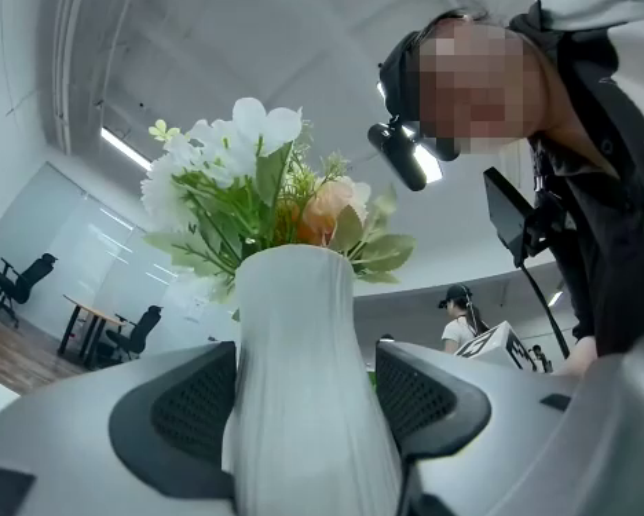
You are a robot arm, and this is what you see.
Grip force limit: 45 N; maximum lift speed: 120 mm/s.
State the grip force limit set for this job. The grip force limit is 45 N.
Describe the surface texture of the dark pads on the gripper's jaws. The dark pads have a fine, mesh-like dotted texture.
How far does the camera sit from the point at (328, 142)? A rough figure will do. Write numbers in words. Two thousand three hundred fifty-five millimetres.
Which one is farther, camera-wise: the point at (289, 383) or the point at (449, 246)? The point at (449, 246).
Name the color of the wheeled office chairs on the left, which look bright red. The office chairs on the left are black, not bright red.
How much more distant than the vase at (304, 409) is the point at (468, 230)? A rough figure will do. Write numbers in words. Two thousand six hundred twenty-four millimetres.
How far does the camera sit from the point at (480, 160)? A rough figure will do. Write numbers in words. Two thousand one hundred seventy millimetres.
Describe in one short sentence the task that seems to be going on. A gripper is grasping or holding a vase of flowers.
